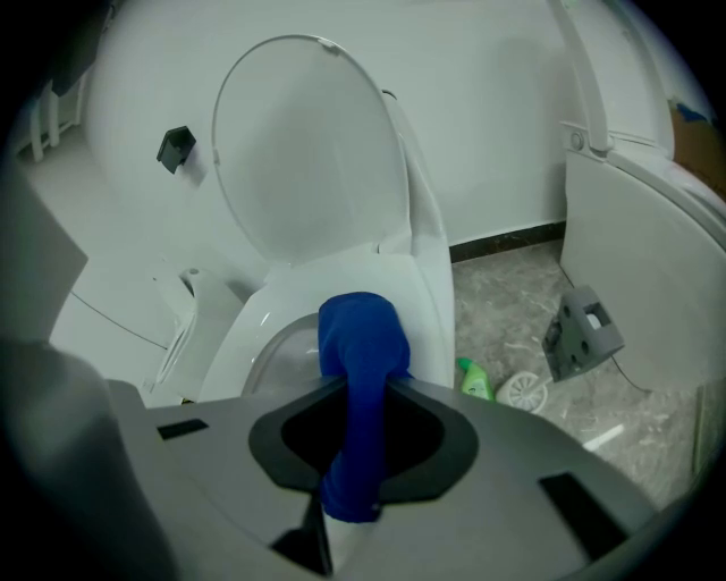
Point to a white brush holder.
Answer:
(523, 393)

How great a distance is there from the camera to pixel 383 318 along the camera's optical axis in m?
0.110

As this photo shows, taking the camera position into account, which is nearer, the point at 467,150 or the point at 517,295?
the point at 467,150

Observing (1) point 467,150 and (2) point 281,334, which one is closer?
(2) point 281,334

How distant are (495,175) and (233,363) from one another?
0.845 meters

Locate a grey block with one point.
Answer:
(583, 330)

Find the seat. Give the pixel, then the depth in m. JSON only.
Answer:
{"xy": [424, 301], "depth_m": 0.132}

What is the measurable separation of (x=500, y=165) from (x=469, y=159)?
0.114 meters

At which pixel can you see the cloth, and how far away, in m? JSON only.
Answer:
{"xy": [360, 339], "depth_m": 0.101}

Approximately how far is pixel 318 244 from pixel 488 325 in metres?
0.542

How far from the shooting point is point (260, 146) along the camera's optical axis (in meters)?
0.205

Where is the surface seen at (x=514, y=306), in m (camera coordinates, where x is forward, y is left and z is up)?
(0.460, -0.492, -0.053)

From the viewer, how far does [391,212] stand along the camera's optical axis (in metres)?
0.230

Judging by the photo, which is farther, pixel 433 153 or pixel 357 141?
pixel 433 153

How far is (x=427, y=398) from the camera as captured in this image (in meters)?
0.069

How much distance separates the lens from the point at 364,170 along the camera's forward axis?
203 millimetres

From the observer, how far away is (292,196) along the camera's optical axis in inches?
9.89

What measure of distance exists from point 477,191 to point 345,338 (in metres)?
0.659

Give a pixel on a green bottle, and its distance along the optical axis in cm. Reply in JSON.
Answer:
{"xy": [475, 380], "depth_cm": 36.0}

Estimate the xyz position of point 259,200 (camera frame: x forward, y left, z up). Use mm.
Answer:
(267, 200, 170)

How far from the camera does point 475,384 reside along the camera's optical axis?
0.354 meters

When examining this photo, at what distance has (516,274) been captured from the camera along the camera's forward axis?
0.525 meters
